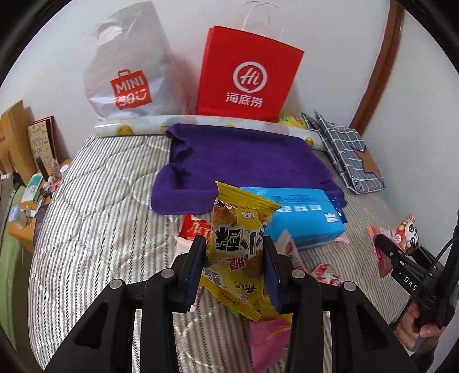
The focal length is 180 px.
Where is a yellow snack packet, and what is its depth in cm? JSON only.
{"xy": [233, 266], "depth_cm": 9.8}
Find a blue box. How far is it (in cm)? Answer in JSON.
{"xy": [308, 214], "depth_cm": 22.2}
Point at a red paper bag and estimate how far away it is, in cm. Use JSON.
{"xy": [247, 73], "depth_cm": 35.0}
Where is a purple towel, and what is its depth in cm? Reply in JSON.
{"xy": [238, 157], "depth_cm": 36.8}
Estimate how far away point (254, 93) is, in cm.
39.5
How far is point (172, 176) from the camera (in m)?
0.25
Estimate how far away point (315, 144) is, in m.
0.48
